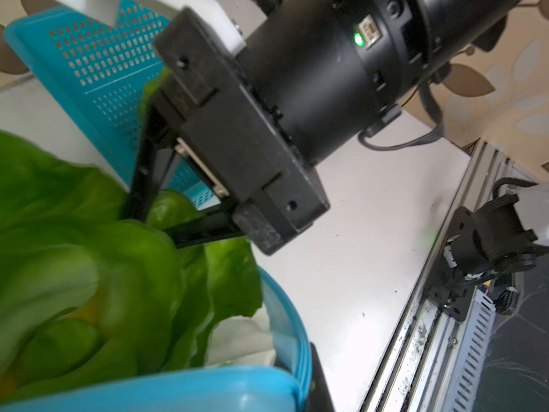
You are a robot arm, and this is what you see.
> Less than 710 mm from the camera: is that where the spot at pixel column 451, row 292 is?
Yes
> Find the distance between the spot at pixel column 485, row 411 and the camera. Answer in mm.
326
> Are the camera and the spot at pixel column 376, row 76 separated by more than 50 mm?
Yes
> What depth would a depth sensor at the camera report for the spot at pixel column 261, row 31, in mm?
101
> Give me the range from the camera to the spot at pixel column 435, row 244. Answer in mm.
432
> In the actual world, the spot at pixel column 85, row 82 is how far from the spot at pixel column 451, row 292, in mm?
683
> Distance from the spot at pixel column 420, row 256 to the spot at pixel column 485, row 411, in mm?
210
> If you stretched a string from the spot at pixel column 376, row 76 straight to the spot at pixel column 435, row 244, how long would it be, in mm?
436
